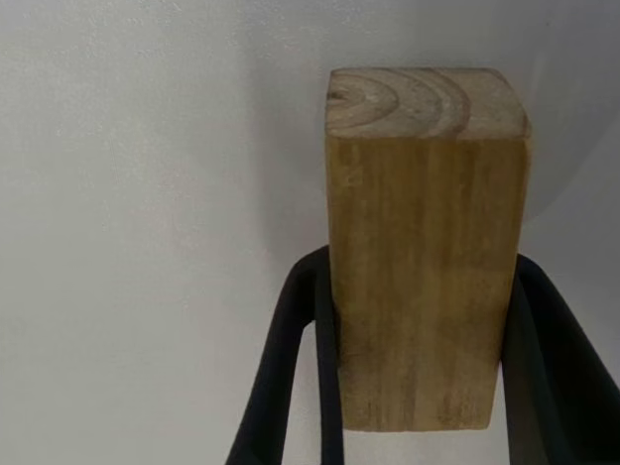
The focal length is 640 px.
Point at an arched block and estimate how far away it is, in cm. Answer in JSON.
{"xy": [427, 249], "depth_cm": 9.5}
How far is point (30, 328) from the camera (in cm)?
15.4
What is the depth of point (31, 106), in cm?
12.2
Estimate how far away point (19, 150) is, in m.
0.127
